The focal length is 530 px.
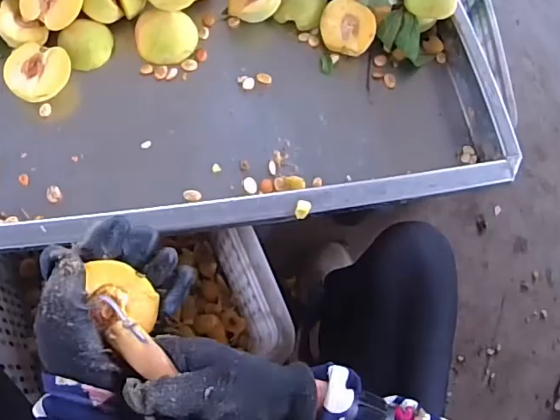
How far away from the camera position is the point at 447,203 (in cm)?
97.9

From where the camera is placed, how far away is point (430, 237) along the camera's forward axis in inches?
18.26

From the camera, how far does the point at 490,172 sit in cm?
49.9

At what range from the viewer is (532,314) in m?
0.962

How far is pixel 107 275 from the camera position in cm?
34.0

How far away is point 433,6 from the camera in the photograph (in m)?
0.532

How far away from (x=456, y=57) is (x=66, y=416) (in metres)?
0.525

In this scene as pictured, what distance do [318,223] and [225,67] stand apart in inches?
17.08

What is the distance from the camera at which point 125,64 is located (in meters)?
0.518

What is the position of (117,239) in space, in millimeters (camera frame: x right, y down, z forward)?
(-109, 21, 345)

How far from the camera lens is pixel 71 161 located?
0.477 metres

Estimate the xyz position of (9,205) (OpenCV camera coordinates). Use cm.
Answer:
(-25.2, -0.2, 45.1)

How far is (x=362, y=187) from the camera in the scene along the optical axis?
469 millimetres

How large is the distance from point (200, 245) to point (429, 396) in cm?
45.6

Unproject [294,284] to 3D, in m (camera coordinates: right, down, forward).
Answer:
(0.027, 0.122, 0.877)
